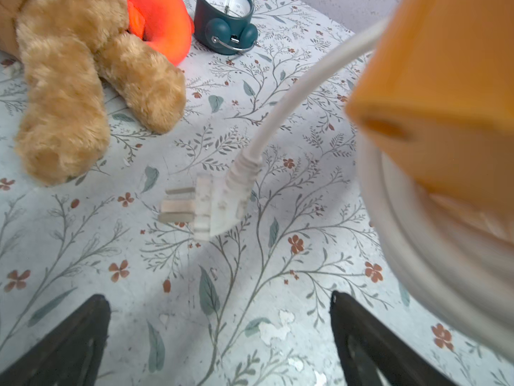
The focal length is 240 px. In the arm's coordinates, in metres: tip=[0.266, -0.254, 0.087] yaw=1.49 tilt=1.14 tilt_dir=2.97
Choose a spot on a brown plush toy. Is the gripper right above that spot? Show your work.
Brown plush toy: at (45, 8)
Where the gripper would land: (203, 331)
Error right in the picture ≈ -0.137 m
Error up in the picture ≈ 0.178 m
Picture right, in the arm's axes = (cos(yaw), sin(yaw)) = (cos(1.49), sin(1.49)) = (0.081, 0.997)
Picture up, in the arm's axes = (-sin(yaw), cos(yaw)) = (-0.997, 0.081)
Move = error right × picture right + error up × picture up = -0.137 × (0.081, 0.997) + 0.178 × (-0.997, 0.081) = (-0.189, -0.122) m
New position = tip + move = (0.266, -0.254) + (-0.189, -0.122) = (0.077, -0.376) m
Length of the move = √((-0.189)² + (-0.122)²) = 0.225 m
Lined up (within 0.02 m)? 0.225 ≥ 0.02, so no
